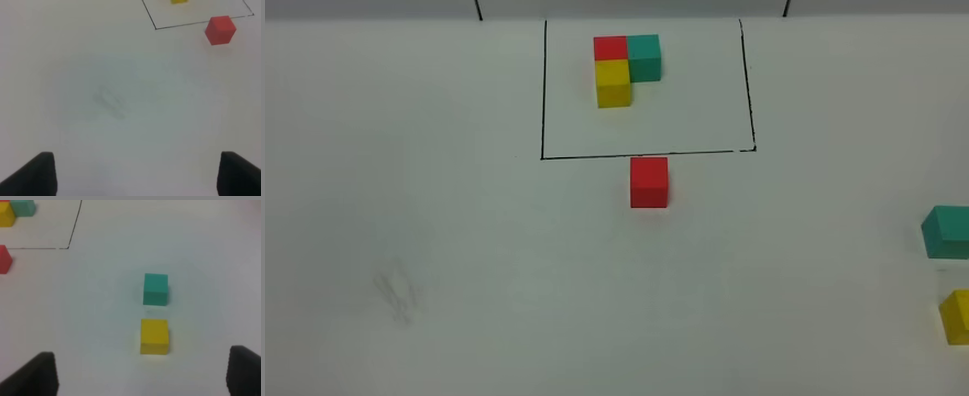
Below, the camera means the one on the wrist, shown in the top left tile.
### Would a 3 centimetres slot accommodate the red cube near (220, 30) widthwise?
Nope

